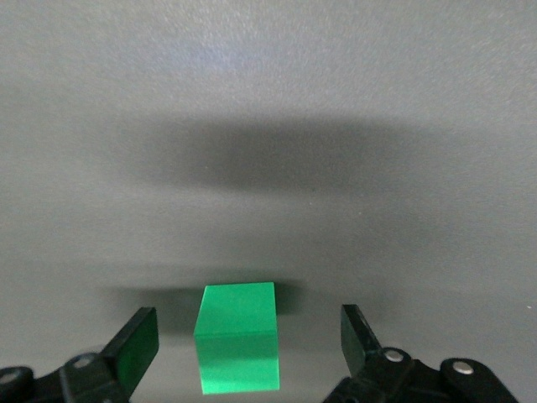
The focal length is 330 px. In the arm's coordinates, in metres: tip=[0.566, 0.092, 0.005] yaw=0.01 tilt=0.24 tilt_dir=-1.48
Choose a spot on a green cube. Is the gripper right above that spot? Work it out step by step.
Green cube: at (237, 348)
Going straight down, the gripper lands at: (250, 328)
Offset right in the image ≈ -0.005 m
Offset up in the image ≈ 0.010 m, after correcting for the viewing angle (in raw pixels, the point is below the landing spot)
Image right, in the arm's axes = (cos(yaw), sin(yaw)) = (cos(0.01), sin(0.01)) = (1.000, 0.010)
Image up, in the arm's axes = (-sin(yaw), cos(yaw)) = (-0.010, 1.000)
Move = offset right × image right + offset up × image up = -0.005 × (1.000, 0.010) + 0.010 × (-0.010, 1.000) = (-0.005, 0.010) m
Goal = tip + move = (0.566, 0.092) + (-0.005, 0.010) = (0.561, 0.102) m
Length of the move = √((-0.005)² + 0.010²) = 0.011 m
Lined up (within 0.02 m)? 0.011 < 0.02, so yes
